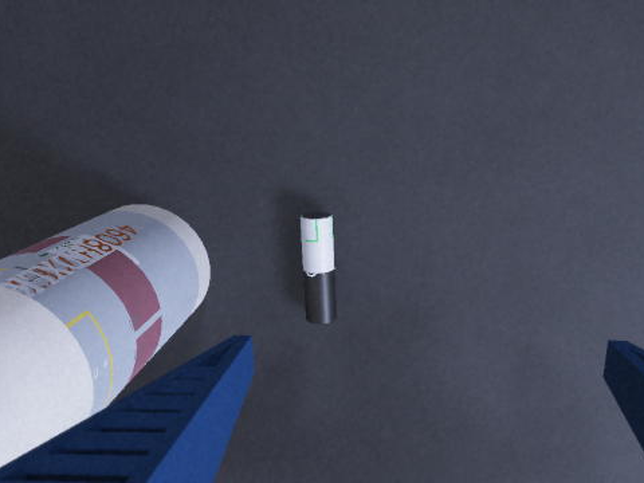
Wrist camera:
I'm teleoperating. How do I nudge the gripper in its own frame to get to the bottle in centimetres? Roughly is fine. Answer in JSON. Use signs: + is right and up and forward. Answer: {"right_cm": -10, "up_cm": 0, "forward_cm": 1}
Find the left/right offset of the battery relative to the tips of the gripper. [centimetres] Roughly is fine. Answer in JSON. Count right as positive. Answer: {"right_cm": -4}
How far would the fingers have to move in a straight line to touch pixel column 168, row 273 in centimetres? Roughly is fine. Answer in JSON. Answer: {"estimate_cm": 13}
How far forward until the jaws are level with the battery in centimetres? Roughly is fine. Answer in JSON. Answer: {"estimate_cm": 10}
